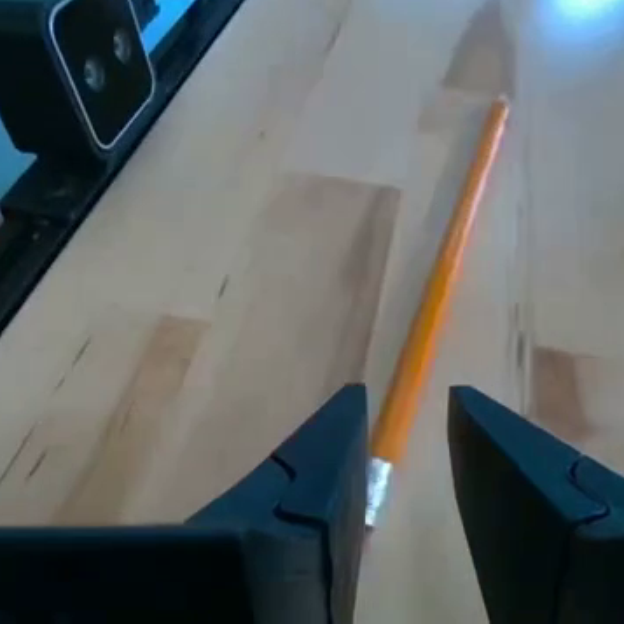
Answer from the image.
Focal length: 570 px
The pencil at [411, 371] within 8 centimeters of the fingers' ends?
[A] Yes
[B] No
A
